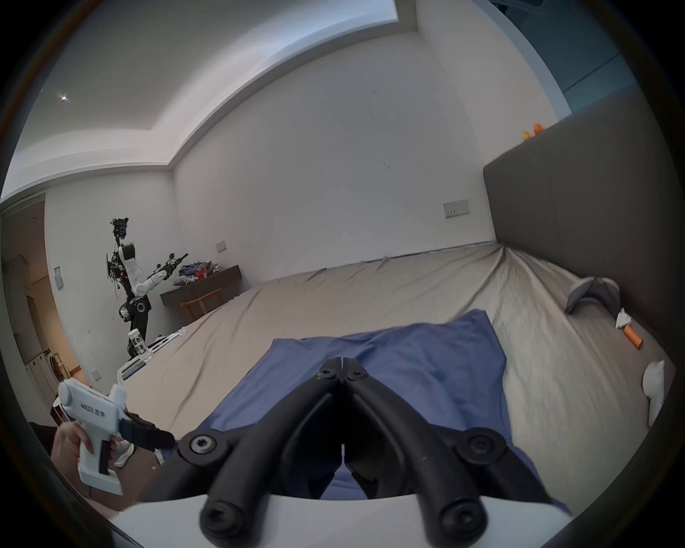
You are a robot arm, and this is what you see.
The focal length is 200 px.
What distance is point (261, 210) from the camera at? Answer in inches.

64.1

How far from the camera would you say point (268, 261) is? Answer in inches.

69.5

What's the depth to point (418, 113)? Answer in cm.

102.9

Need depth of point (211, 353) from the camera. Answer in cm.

62.6

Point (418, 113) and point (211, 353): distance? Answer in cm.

176.3

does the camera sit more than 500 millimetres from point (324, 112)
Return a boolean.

true

